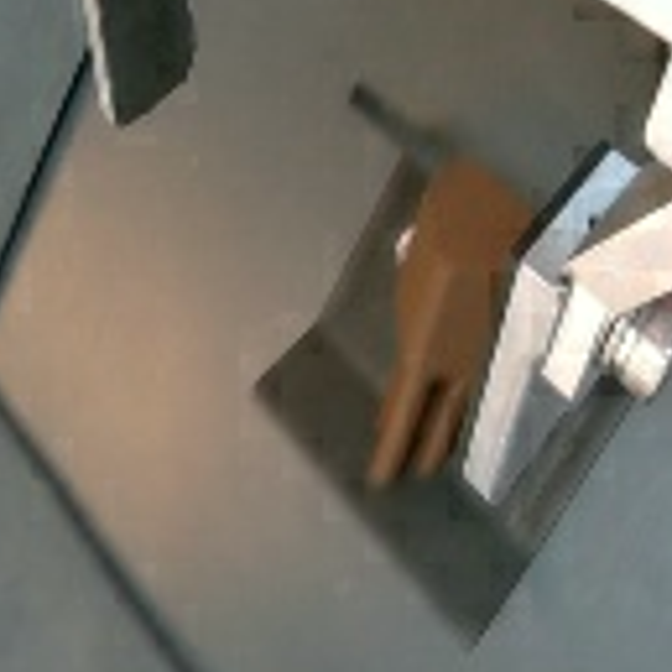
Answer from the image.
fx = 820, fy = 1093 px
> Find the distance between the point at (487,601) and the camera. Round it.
Looks like 32 cm.
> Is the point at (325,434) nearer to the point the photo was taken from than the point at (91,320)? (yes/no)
Yes.
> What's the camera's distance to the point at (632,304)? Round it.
That's 11 cm.
